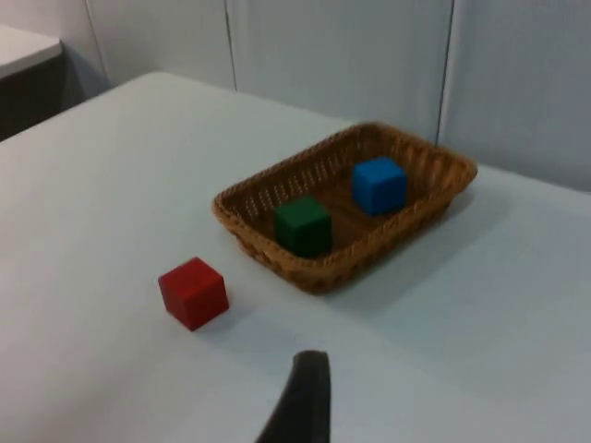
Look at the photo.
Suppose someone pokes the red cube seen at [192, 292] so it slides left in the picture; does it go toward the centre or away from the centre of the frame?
Away from the centre

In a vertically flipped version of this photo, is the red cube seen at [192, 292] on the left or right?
Left

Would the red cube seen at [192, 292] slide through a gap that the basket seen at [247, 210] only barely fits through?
Yes

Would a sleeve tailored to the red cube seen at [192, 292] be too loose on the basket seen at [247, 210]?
No

